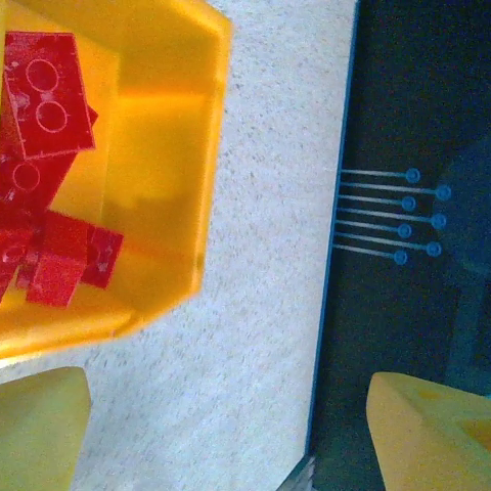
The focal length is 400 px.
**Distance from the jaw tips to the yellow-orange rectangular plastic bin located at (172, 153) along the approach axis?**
5.7 in

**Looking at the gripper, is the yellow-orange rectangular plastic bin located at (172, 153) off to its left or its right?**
Left

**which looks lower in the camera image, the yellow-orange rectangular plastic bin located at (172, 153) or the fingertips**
The fingertips

